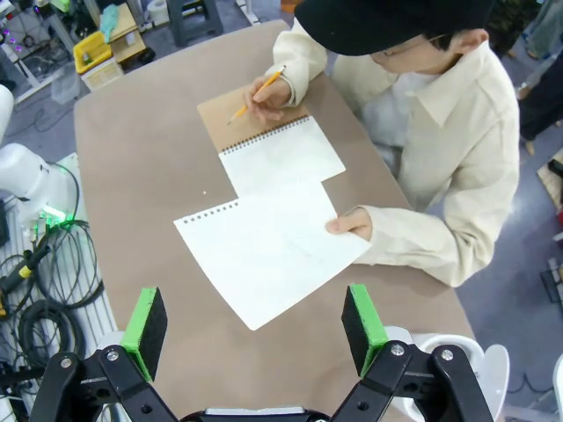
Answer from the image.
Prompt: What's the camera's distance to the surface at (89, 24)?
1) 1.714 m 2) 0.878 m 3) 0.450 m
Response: 1

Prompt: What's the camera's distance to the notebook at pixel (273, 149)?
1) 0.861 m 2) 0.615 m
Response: 2

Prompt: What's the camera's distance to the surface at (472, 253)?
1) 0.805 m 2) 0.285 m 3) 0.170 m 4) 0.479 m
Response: 4

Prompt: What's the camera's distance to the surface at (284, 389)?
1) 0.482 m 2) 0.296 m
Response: 1

